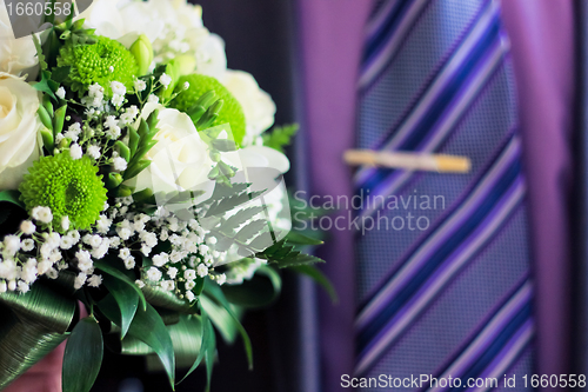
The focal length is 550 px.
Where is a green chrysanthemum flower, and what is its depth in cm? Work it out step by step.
Position in the image: (65, 190)
Endpoints: (26, 174), (104, 205)
Apparent span = sqrt((104 - 26)^2 + (205 - 174)^2) = 84 px
Physical span: about 3.6 cm
Distance from the camera = focal length * physical span / apparent span = 550 * 3.6 / 84 = 23.6 cm
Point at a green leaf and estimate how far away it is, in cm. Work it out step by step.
Position in the image: (229, 310)
Endpoints: (209, 280), (252, 369)
Apparent span = sqrt((252 - 209)^2 + (369 - 280)^2) = 99 px
Physical span: about 5.4 cm
Distance from the camera = focal length * physical span / apparent span = 550 * 5.4 / 99 = 30.0 cm
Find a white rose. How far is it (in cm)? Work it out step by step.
Position in the image: (175, 155)
Endpoints: (168, 108), (180, 190)
Apparent span = sqrt((180 - 168)^2 + (190 - 108)^2) = 83 px
Physical span: about 3.8 cm
Distance from the camera = focal length * physical span / apparent span = 550 * 3.8 / 83 = 25.2 cm
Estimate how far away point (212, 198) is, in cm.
26.1
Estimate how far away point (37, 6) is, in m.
0.271
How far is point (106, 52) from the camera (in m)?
0.260
